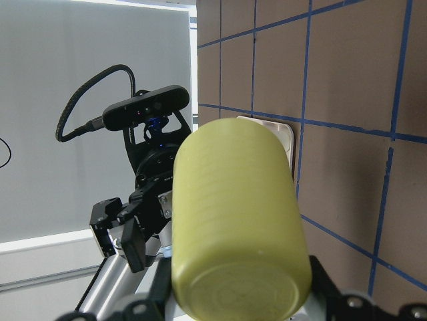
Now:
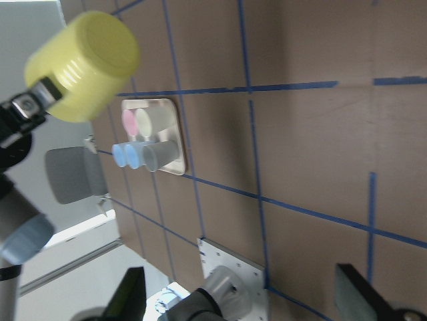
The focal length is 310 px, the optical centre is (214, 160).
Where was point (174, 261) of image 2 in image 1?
hidden
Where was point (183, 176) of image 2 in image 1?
hidden
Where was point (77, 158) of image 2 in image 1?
hidden
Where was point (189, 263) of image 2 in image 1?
hidden
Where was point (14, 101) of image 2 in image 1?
moved
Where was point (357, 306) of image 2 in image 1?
on the gripper
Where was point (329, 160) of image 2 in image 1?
out of view
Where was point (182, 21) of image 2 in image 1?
[326, 50]
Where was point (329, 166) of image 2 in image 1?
out of view
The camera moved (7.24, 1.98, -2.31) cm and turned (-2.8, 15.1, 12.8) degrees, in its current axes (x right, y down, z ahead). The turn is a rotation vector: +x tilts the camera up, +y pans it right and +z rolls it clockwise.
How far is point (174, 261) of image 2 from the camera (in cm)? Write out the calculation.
In image 1: hidden, so can't triangulate
Depth ~ 113.3 cm
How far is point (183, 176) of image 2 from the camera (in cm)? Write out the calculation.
In image 1: hidden, so can't triangulate
Depth ~ 90.7 cm
